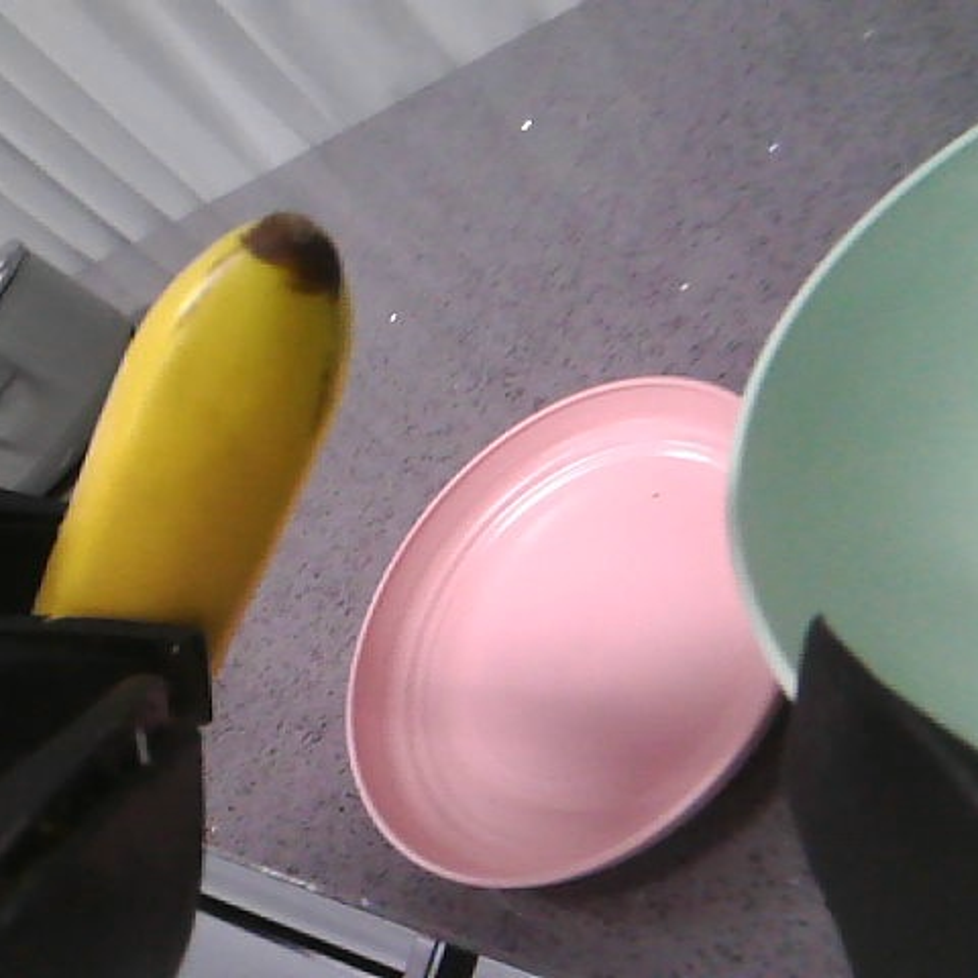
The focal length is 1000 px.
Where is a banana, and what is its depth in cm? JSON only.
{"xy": [225, 392], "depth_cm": 16.3}
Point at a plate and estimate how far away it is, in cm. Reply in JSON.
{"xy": [561, 681], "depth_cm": 36.3}
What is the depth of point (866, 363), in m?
0.26
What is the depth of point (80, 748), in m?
0.09
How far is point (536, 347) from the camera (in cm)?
51.2
